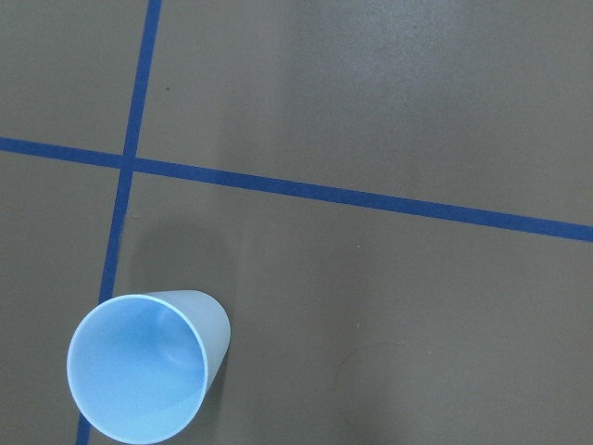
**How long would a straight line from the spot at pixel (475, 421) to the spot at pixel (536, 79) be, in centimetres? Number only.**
22.9

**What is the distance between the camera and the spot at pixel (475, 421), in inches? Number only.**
11.2

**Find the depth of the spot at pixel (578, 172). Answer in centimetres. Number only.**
27.6

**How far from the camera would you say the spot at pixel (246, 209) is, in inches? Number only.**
11.8

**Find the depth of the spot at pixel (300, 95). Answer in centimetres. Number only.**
29.5

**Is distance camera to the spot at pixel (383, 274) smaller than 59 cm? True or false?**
true

